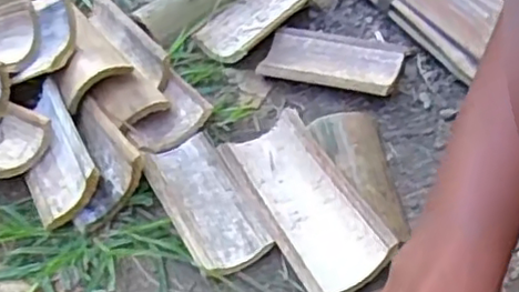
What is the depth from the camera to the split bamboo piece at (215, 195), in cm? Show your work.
Edges: (175, 148), (244, 268)
Actual size across the line of sight ≈ 11.3 cm
Size in the image = √((244 − 175)² + (268 − 148)²) = 138 px
Focal length ≈ 690 px
Distance = focal length × actual size / size in the image = 690 × 11.3 / 138 = 56.5 cm
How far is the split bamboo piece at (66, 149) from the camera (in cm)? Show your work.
Edges: (50, 78), (51, 229)
Actual size across the line of sight ≈ 12.6 cm
Size in the image = √((51 − 50)² + (229 − 78)²) = 151 px
Distance = focal length × actual size / size in the image = 690 × 12.6 / 151 = 57.6 cm
